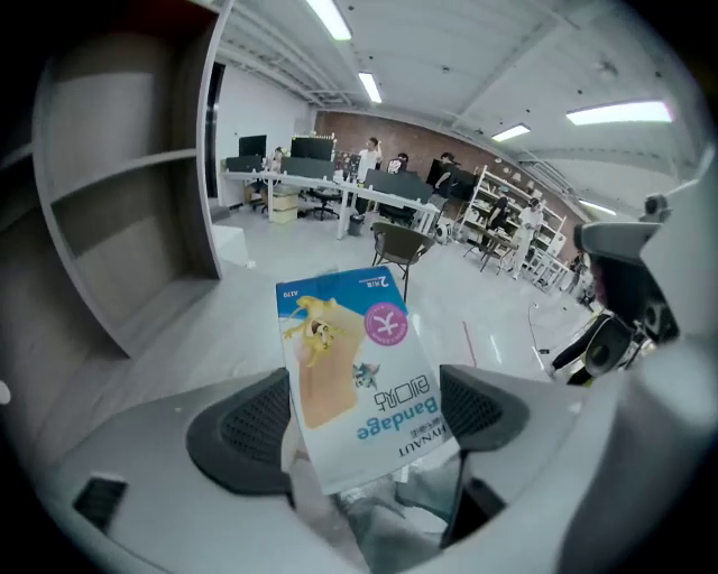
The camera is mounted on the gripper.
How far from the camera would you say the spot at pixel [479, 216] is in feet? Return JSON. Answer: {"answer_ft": 12.3}
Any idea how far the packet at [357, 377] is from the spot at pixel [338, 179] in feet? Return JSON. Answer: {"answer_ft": 8.0}
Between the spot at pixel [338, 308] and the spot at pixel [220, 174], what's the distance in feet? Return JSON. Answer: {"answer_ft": 12.6}
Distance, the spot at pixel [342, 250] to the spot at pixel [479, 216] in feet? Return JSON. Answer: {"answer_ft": 13.0}
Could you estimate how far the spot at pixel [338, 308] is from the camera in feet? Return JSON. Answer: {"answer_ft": 0.3}
